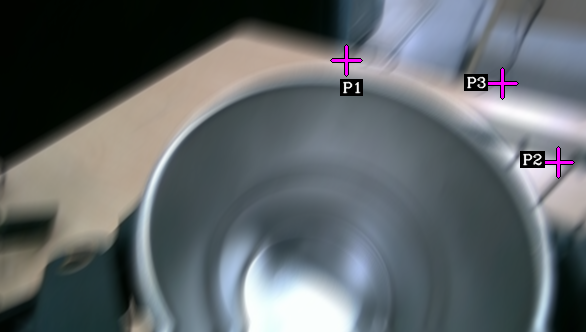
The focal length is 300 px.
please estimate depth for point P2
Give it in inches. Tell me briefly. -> Roughly 11.4 inches from the viewpoint.
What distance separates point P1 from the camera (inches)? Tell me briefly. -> 17.8 inches, roughly.
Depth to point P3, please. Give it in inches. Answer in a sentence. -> Its depth is about 56.7 inches.
